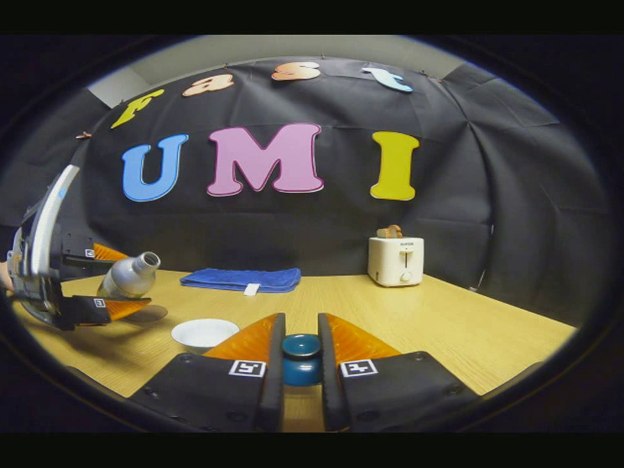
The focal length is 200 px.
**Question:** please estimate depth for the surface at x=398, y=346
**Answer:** About 19.4 centimeters from the camera.

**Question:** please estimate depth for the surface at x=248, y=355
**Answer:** About 7.4 centimeters from the camera.

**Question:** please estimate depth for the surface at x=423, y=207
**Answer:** About 60.0 centimeters from the camera.

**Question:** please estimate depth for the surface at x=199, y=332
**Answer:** About 18.7 centimeters from the camera.

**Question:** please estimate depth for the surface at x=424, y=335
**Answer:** About 21.0 centimeters from the camera.

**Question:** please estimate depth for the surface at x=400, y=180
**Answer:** About 58.7 centimeters from the camera.

